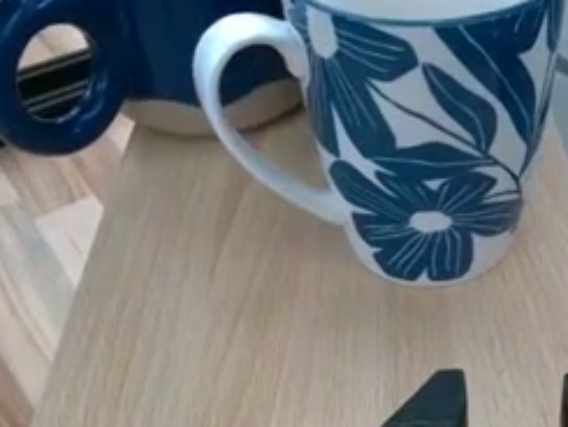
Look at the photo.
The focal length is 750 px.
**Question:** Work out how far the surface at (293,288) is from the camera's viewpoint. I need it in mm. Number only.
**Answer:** 262

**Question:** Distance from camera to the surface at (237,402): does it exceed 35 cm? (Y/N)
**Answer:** N

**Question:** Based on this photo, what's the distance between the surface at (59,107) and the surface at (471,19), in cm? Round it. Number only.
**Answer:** 51

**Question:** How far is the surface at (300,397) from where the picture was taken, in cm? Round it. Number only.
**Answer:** 22

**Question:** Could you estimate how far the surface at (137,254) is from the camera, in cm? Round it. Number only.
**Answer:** 30

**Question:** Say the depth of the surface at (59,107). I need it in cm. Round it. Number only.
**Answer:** 64

